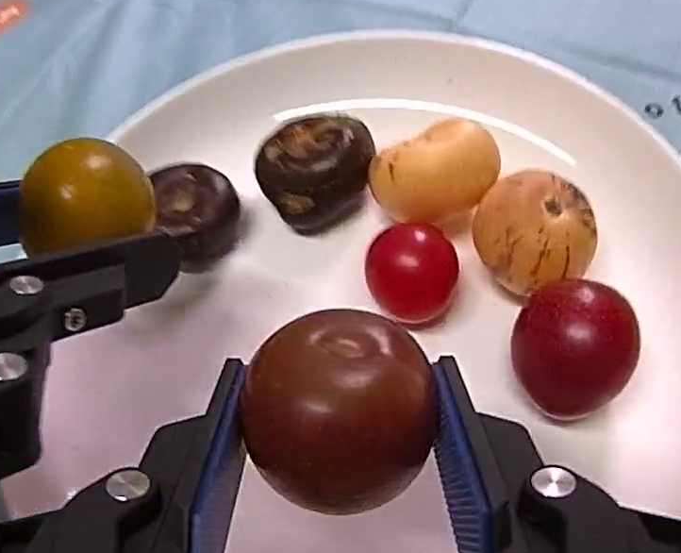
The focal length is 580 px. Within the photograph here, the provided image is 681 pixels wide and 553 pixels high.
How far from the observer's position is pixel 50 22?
0.352 meters

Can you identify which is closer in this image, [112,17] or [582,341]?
[582,341]

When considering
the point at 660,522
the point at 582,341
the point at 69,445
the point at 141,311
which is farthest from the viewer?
the point at 141,311

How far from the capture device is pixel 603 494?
0.072 metres

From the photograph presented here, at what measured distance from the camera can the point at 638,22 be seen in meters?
0.270

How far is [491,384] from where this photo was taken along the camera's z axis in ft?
0.589

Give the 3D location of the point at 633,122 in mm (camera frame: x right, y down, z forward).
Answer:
(108, -55, 189)

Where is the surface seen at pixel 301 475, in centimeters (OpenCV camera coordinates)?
(-0.7, 3.4, 9.5)

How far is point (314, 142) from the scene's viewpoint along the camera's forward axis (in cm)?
20.8

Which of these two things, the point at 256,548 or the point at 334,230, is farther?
the point at 334,230

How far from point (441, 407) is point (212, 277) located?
0.131 m

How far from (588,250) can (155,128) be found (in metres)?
0.175

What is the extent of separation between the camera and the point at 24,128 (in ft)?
0.954

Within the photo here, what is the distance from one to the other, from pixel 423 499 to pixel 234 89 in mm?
178

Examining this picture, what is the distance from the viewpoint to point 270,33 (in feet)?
0.995

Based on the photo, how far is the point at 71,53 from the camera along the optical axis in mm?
323

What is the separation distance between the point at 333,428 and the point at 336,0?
0.944 ft

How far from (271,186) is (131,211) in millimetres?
77

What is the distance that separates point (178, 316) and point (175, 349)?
0.013 m

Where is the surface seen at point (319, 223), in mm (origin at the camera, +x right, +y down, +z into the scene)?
(-8, -20, 213)

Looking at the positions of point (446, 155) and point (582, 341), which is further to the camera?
point (446, 155)

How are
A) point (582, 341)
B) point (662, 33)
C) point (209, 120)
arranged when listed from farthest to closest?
point (662, 33), point (209, 120), point (582, 341)

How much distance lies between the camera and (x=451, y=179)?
7.27 inches
